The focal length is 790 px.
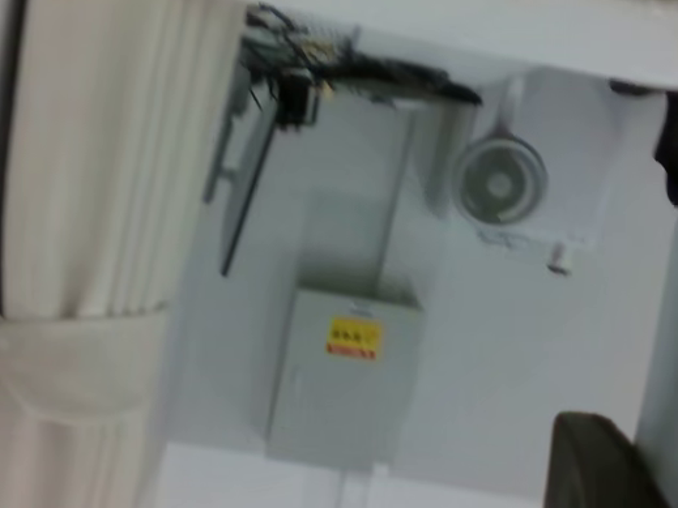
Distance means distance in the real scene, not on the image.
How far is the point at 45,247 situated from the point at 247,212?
2.386 ft

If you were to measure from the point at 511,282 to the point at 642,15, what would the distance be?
6.985 ft

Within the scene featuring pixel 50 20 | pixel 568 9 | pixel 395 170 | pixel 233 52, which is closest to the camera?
pixel 568 9

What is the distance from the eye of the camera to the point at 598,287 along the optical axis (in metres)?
2.541

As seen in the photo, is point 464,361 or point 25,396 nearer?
point 25,396

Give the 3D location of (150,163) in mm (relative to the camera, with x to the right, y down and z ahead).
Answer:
(-164, -79, 694)

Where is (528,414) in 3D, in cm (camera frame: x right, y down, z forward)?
(61.4, 52.2, 259.1)

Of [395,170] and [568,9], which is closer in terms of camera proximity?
[568,9]

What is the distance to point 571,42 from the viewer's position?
0.564m

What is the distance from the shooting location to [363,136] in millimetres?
2480

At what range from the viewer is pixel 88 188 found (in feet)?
2.234

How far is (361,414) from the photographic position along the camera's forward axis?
2562 millimetres

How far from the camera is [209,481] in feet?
8.552

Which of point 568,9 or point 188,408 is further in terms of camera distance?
point 188,408

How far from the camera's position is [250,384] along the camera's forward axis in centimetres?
257.1

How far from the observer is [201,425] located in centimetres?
258.5

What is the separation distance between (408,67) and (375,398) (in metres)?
1.440

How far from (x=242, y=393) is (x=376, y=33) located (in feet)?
5.627

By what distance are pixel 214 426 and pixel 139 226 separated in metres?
1.982

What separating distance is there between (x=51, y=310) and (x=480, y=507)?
2.202 metres

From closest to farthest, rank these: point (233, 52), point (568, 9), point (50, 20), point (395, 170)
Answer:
point (568, 9) → point (50, 20) → point (233, 52) → point (395, 170)

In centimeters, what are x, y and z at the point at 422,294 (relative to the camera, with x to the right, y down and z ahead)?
(26.8, 13.0, 254.3)

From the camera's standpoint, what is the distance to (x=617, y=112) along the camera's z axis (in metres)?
2.321
